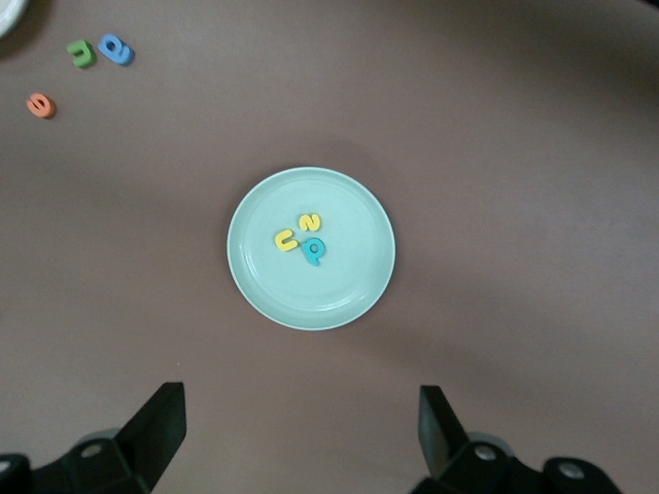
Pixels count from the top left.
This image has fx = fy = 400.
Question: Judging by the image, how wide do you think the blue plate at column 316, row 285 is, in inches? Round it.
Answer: Approx. 8 inches.

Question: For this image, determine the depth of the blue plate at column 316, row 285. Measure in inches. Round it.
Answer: Approx. 20 inches.

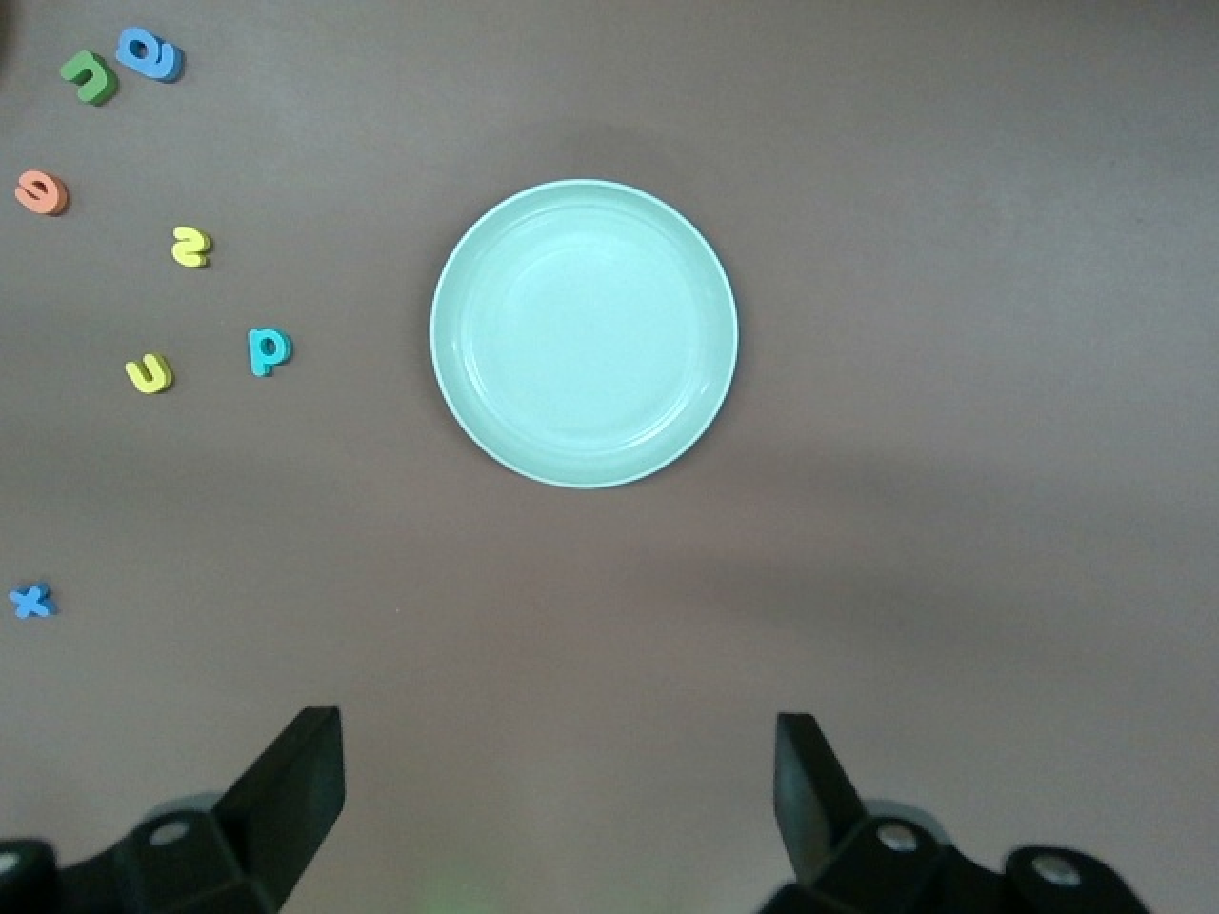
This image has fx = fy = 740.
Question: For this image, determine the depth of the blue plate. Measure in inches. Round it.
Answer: Approx. 19 inches.

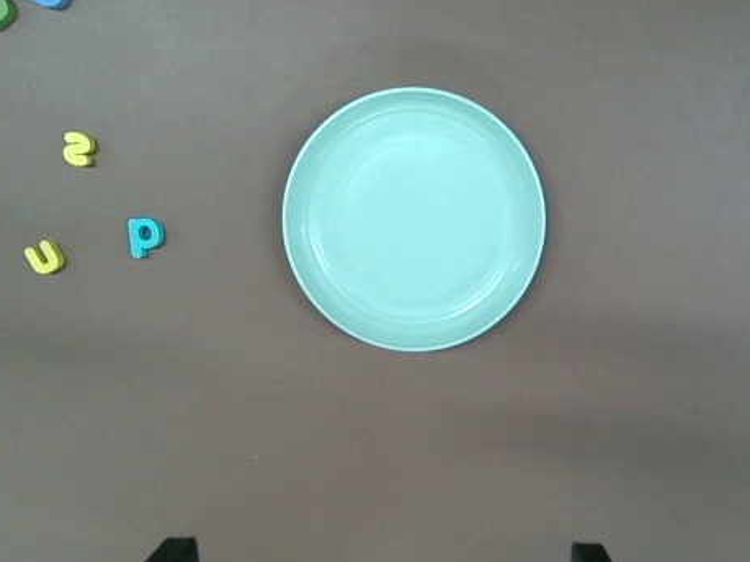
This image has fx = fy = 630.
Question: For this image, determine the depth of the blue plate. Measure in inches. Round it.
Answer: Approx. 19 inches.

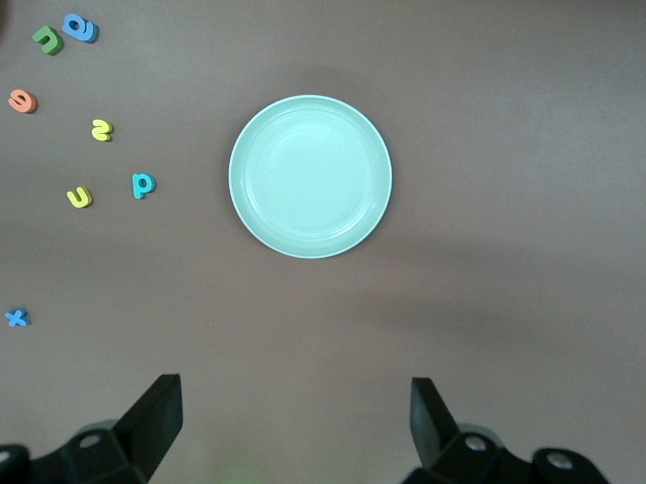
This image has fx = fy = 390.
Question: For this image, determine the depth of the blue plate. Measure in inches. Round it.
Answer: Approx. 19 inches.

